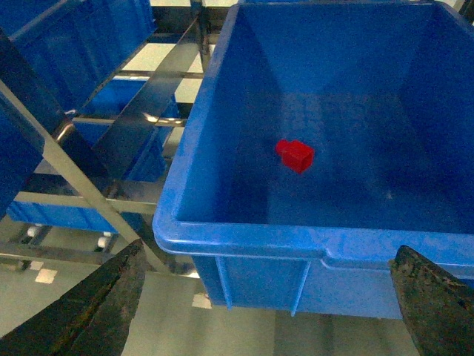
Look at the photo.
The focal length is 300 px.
1. distance gripper fingertips→the bright red plastic block?
362 mm
2. From the wrist camera view, how far is the blue crate at column 229, row 203 from the fingertips?
331 mm
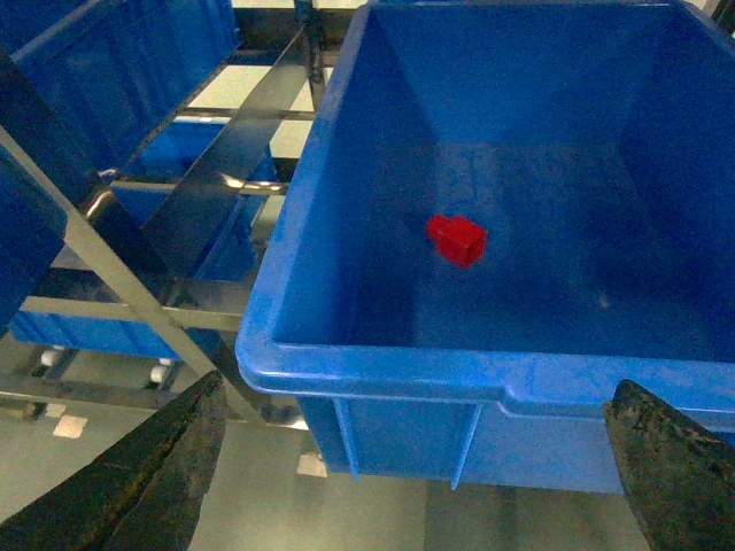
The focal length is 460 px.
3. distance gripper fingertips→the bright red plastic block?
361 mm
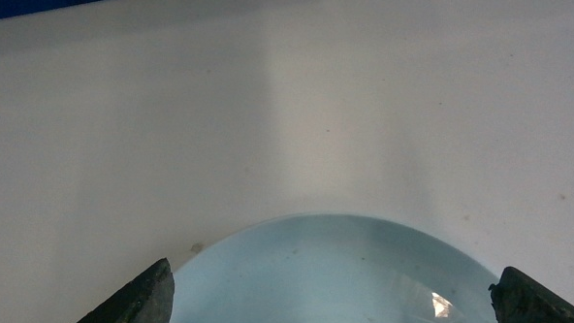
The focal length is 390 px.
4. distance gripper fingertips→the pale blue plate?
62 mm
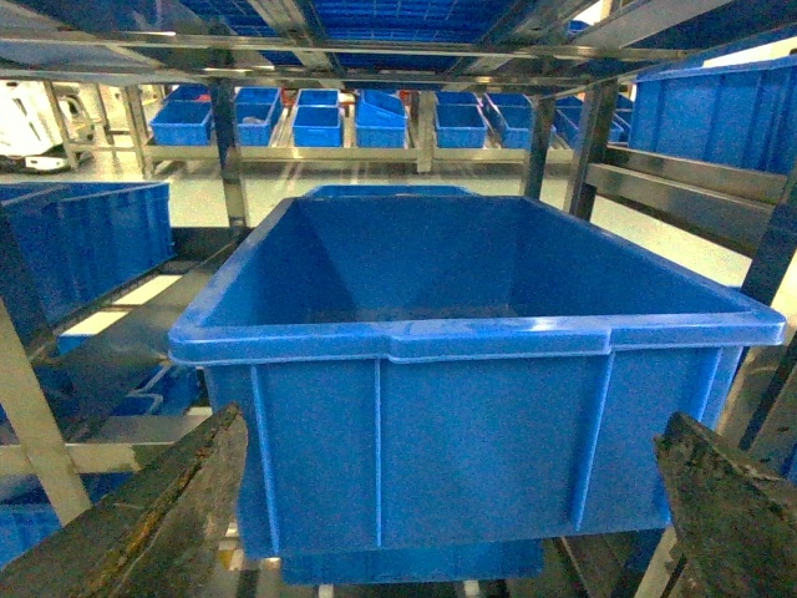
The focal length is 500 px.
5. distance gripper fingertips→the blue crate at column 443, row 383?
178 mm
